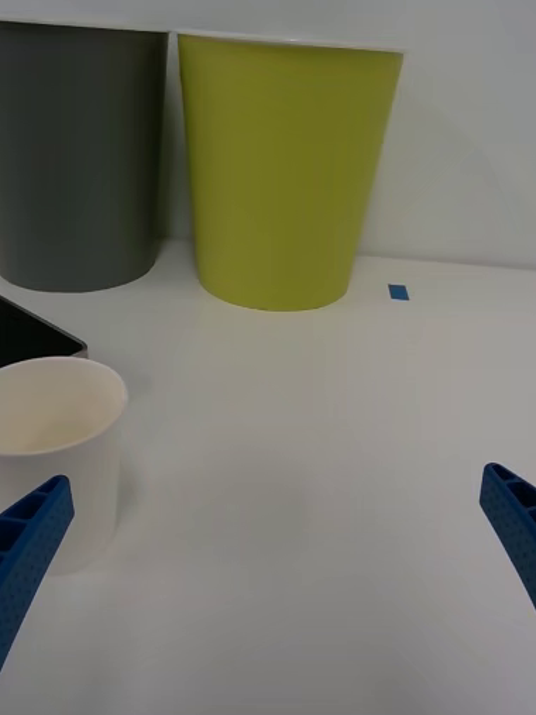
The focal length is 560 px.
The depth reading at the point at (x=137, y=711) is 21.8cm.
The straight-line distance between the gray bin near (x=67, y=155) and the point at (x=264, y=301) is 21.0cm.
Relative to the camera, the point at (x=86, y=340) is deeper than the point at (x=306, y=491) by 12.6cm.
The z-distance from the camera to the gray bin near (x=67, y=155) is 45.0cm.
